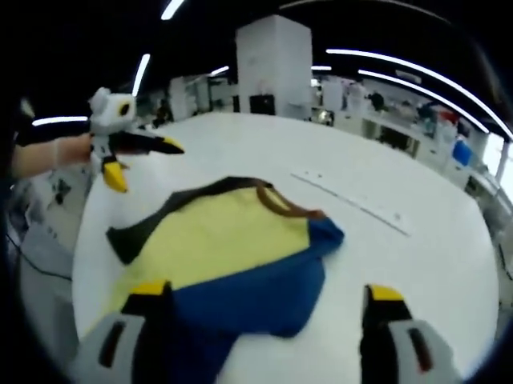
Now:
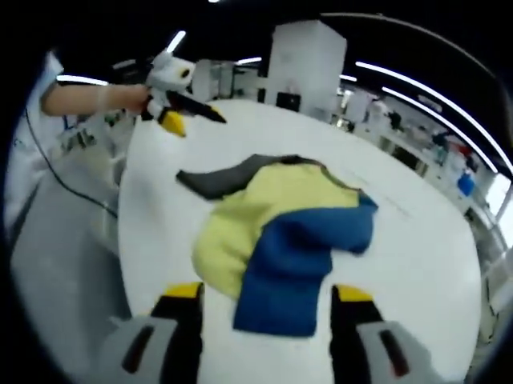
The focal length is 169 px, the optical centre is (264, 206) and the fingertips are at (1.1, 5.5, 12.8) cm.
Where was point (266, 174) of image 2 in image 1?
[174, 223]
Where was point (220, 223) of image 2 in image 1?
[121, 298]
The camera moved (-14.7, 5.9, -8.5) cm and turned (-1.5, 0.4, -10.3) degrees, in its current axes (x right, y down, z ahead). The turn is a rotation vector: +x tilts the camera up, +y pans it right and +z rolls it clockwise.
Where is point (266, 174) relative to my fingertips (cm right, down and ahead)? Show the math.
In image 1: (174, 223)
Lens distortion: too large to triangulate
Estimated depth ~ 29.8 cm
Right of the camera = (x - centre x) * depth / focal length = (266 - 264) * 29.8 / 169 = 0.4 cm
Down from the camera = (y - centre y) * depth / focal length = (174 - 206) * 29.8 / 169 = -5.6 cm
Offset = (right, down, depth) - fingertips = (0.4, -5.6, 29.8) - (1.1, 5.5, 12.8) = (-0.7, -11.1, 17.0) cm
Is that point where the fingertips would close? no
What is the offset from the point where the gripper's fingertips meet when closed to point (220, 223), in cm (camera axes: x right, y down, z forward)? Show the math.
In image 1: (121, 298)
Lens distortion: too large to triangulate
Estimated depth ~ 21.7 cm
Right of the camera = (x - centre x) * depth / focal length = (220 - 264) * 21.7 / 169 = -5.6 cm
Down from the camera = (y - centre y) * depth / focal length = (223 - 206) * 21.7 / 169 = 2.2 cm
Offset = (right, down, depth) - fingertips = (-5.6, 2.2, 21.7) - (1.1, 5.5, 12.8) = (-6.7, -3.3, 8.9) cm
Is that point where the fingertips would close? no
